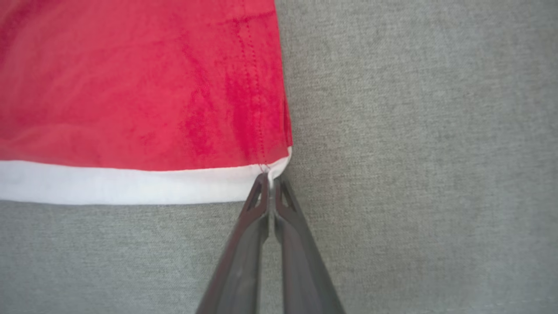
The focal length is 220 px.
The Euclidean distance from the surface at (128, 294) to the shorts at (130, 87) measures 108 millimeters.
In the real scene, the surface at (344, 66) and the surface at (250, 72) are separated by 43 millimeters, point to point.
The shorts at (130, 87) sits 104 millimeters from the camera.
